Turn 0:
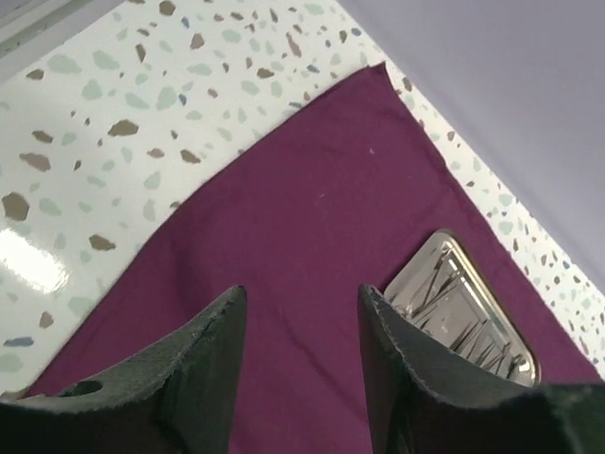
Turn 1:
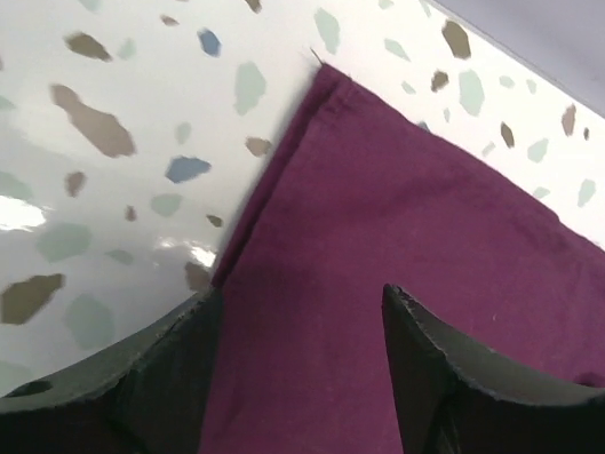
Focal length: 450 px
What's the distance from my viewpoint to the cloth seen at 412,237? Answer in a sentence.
From the viewpoint of this photo, the cloth seen at 412,237 is 8.0 in away.
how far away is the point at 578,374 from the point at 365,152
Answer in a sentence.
distance from the point at 365,152 to the point at 578,374 is roughly 7.4 in
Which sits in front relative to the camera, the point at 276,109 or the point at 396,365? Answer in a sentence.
When the point at 276,109 and the point at 396,365 are compared by distance to the camera, the closer is the point at 396,365.
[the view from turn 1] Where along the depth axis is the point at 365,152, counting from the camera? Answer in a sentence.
Measured from the camera, the point at 365,152 is 7.6 in away.
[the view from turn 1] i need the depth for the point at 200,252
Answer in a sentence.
From the lens, the point at 200,252 is about 6.6 in away.
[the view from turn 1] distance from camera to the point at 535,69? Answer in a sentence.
From the lens, the point at 535,69 is about 9.6 in away.
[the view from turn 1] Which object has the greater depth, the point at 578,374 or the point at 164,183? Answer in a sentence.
Of the point at 578,374 and the point at 164,183, the one with the larger depth is the point at 578,374.
